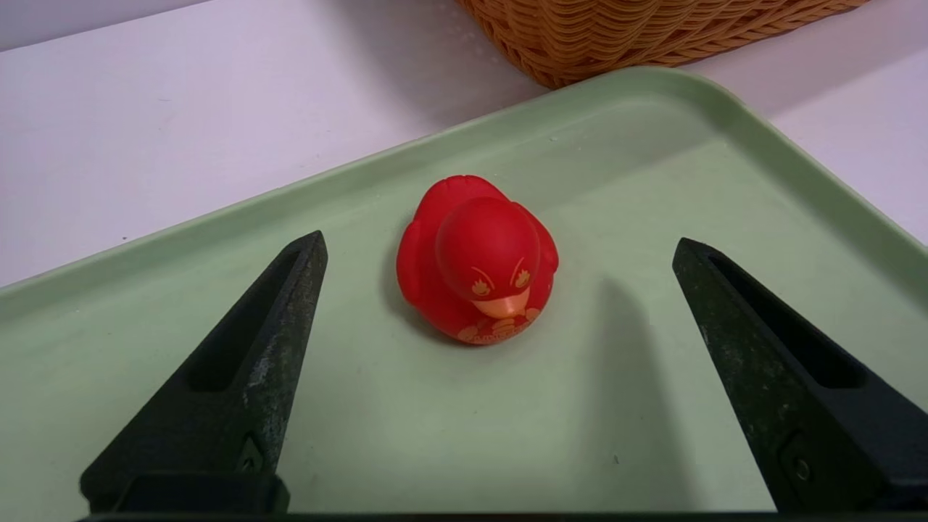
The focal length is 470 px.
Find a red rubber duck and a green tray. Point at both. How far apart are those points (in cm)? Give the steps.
Red rubber duck: pixel (478, 252), depth ≈ 11.1 cm
Green tray: pixel (571, 419), depth ≈ 12.8 cm
Difference across the image ≈ 5.2 cm
Depth difference = 12.8 - 11.1 = 1.7 cm
Total distance = sqrt(difference across the image^2 + depth difference^2) = sqrt(5.2^2 + 1.7^2) = 5.5 cm
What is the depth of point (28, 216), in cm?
17.5
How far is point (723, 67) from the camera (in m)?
0.218
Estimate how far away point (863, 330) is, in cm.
14.1
